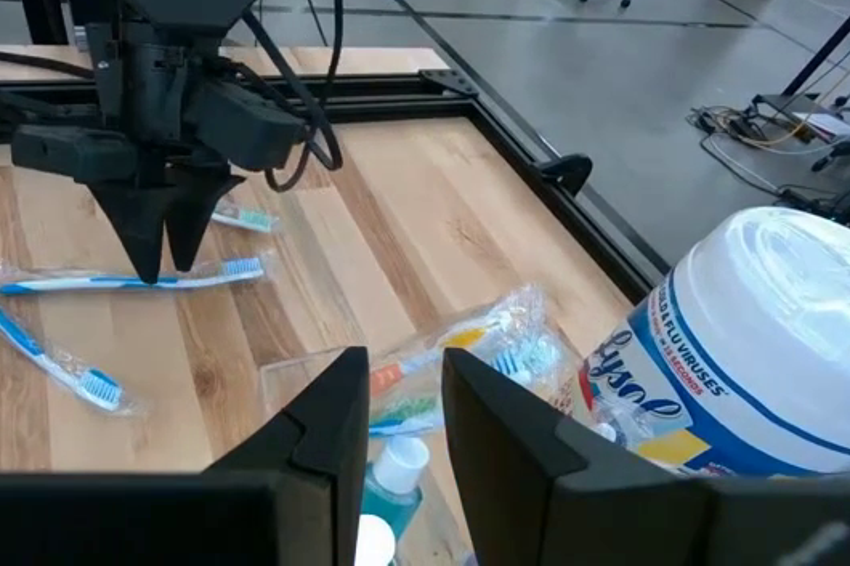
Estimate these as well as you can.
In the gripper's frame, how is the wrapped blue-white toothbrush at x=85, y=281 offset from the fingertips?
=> left by 20.9 centimeters, down by 7.9 centimeters, forward by 25.9 centimeters
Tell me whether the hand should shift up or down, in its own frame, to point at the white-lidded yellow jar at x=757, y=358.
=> down
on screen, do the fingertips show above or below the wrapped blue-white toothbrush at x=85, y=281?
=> below
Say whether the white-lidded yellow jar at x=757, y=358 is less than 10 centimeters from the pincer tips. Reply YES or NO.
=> NO
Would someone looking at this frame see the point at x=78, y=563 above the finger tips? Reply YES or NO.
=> NO
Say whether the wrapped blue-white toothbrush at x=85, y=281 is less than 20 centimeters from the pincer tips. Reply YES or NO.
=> NO
